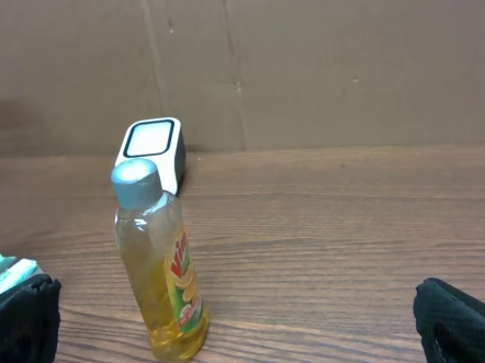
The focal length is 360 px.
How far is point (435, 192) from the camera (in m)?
0.46
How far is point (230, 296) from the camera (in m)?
0.34
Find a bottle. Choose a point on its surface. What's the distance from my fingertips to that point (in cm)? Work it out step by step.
Where the fingertips would meet: at (245, 294), depth ≈ 9.5 cm
Bottle: at (150, 231), depth ≈ 24.1 cm
Forward = object depth - fingertip depth = 24.1 - 9.5 = 14.6 cm
Right of the fingertips ≈ -6.4 cm
Down from the fingertips ≈ 1.2 cm
Distance = √(forward² + right² + down²) = √(14.6² + (-6.4)² + 1.2²) = 16.0 cm
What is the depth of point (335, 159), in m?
0.57
